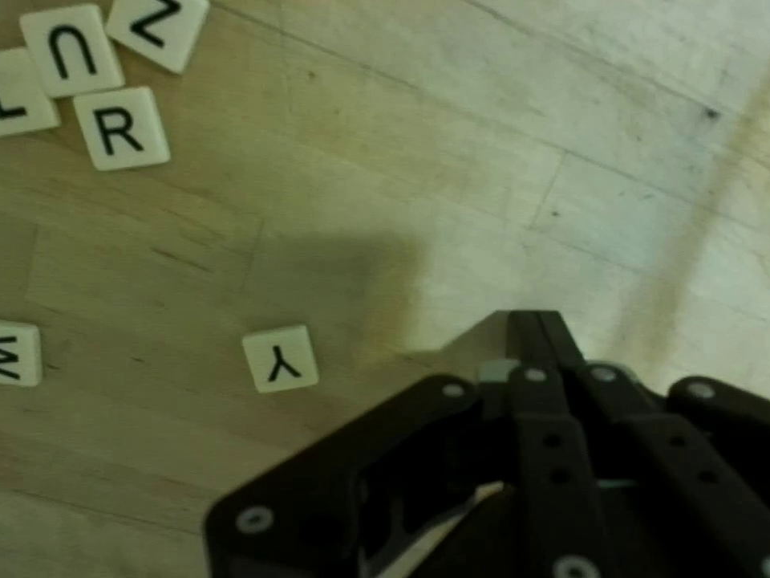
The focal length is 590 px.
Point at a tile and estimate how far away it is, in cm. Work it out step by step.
Position in the image: (73, 54)
Edges: (35, 64), (107, 38)
Size in pixels = √((107 - 35)² + (64 - 38)²) = 77 px
Real size ≈ 1.9 cm
Distance = focal length · real size / size in pixels = 590 · 1.9 / 77 = 14.6 cm
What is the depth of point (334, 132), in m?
0.15
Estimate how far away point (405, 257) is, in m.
0.17
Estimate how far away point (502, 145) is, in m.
0.15
